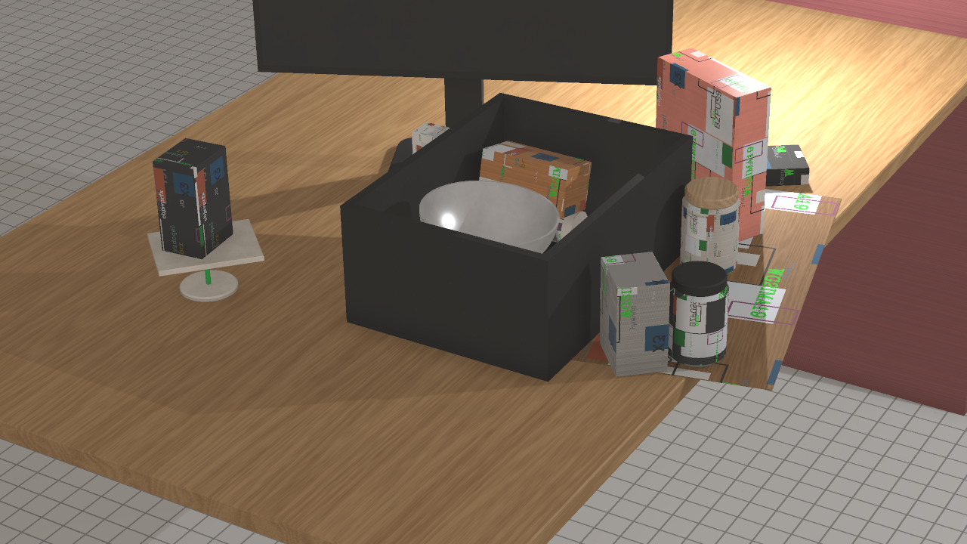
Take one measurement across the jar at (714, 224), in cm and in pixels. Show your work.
Physical span: about 7.6 cm
Edge pixels: (681, 223), (739, 226)
Apparent span = sqrt((739 - 681)^2 + (226 - 223)^2) = 58 px
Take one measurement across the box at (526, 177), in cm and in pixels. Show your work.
Physical span: about 14.9 cm
Edge pixels: (481, 166), (587, 193)
Apparent span = sqrt((587 - 481)^2 + (193 - 166)^2) = 109 px
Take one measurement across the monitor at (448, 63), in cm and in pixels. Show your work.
Physical span: about 58.6 cm
Edge pixels: (257, 63), (656, 63)
Apparent span = 656 - 257 = 399 px
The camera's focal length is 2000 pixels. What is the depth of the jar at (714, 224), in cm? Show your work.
Depth = focal length * physical span / apparent span = 2000 * 7.6 / 58 = 262.1 cm
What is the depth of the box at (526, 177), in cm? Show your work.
Depth = focal length * physical span / apparent span = 2000 * 14.9 / 109 = 273.4 cm
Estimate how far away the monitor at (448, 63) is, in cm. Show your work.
Depth = focal length * physical span / apparent span = 2000 * 58.6 / 399 = 293.7 cm
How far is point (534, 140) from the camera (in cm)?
280.4
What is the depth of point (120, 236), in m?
2.82
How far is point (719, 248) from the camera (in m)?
2.66
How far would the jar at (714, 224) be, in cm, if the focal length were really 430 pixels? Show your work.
Depth = focal length * physical span / apparent span = 430 * 7.6 / 58 = 56.3 cm
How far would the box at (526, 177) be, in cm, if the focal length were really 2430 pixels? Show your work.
Depth = focal length * physical span / apparent span = 2430 * 14.9 / 109 = 332.2 cm
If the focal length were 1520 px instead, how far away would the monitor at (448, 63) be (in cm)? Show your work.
Depth = focal length * physical span / apparent span = 1520 * 58.6 / 399 = 223.2 cm
